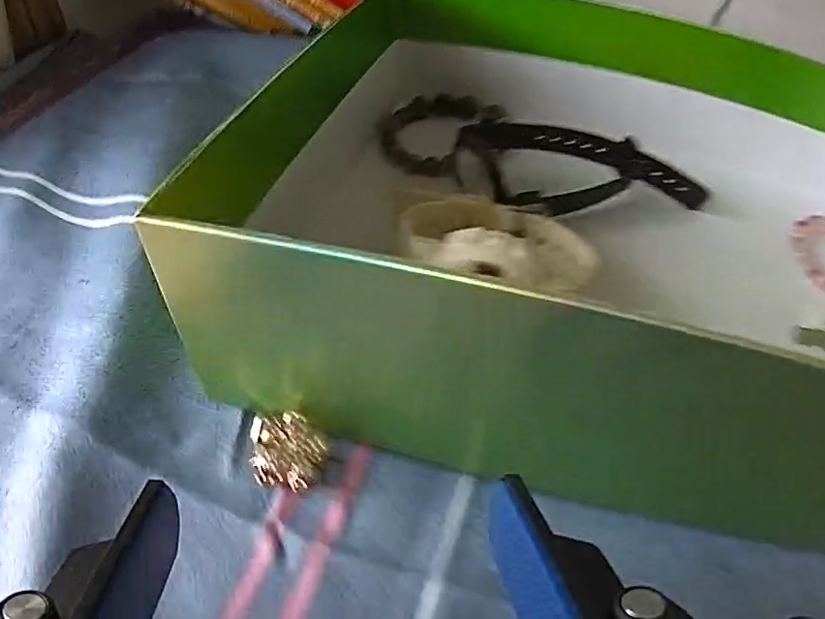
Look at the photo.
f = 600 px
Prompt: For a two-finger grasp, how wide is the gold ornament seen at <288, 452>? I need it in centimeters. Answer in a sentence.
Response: The width of the gold ornament seen at <288, 452> is 2.2 cm.

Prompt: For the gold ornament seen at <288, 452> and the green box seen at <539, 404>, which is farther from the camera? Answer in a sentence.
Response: Between the green box seen at <539, 404> and the gold ornament seen at <288, 452>, the one that lies farther from the camera is the gold ornament.

